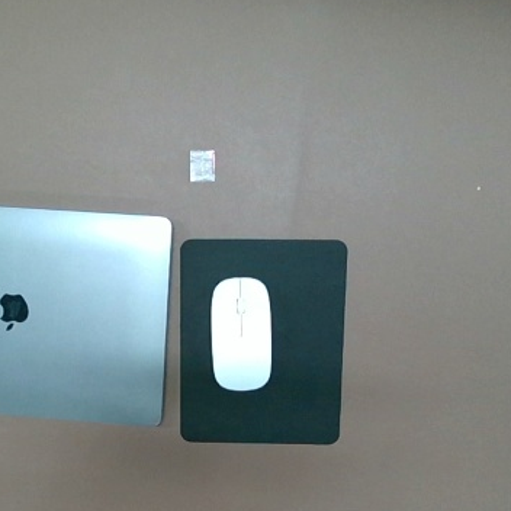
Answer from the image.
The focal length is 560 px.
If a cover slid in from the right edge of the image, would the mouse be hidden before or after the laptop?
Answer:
before
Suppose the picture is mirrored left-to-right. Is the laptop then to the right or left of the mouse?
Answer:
right
